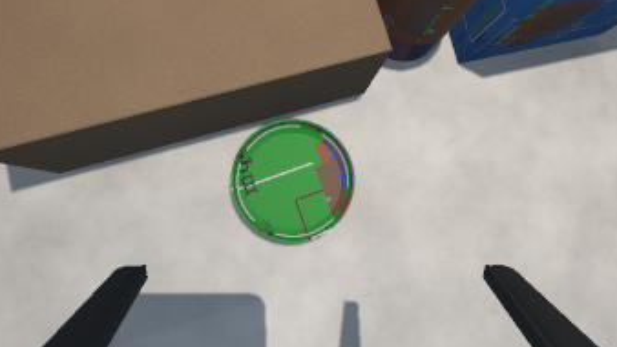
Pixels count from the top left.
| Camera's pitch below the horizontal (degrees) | 83 |
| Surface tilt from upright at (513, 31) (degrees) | 0 |
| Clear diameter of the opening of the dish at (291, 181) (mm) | 74 |
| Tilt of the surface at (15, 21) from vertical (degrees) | 90 |
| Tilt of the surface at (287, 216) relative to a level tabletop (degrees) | 0 |
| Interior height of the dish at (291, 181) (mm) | 9 |
